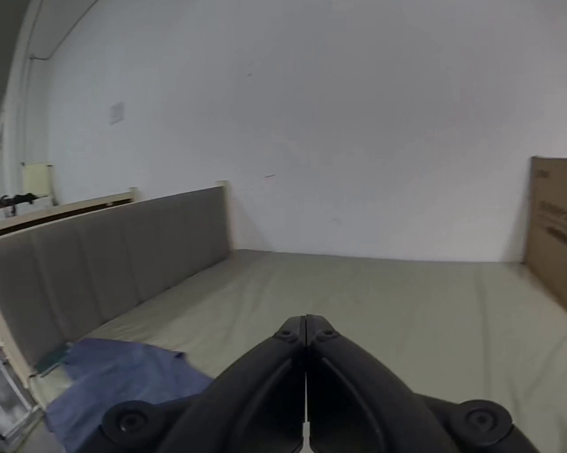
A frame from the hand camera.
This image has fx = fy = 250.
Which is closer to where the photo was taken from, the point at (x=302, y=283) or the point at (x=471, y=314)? The point at (x=471, y=314) is in front.
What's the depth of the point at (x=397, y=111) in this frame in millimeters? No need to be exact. The point at (x=397, y=111) sits about 912 millimetres away.
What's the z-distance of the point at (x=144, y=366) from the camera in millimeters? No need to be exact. Roughly 491 millimetres.
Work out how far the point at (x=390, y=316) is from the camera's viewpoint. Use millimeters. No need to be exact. 650 millimetres, roughly.
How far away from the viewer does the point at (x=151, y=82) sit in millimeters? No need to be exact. It's about 1401 millimetres away.
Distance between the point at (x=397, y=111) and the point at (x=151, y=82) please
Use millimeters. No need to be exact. Somewhere around 1571 millimetres.
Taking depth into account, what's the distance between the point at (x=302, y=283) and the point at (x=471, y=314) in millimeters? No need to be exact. That's roughly 588 millimetres.
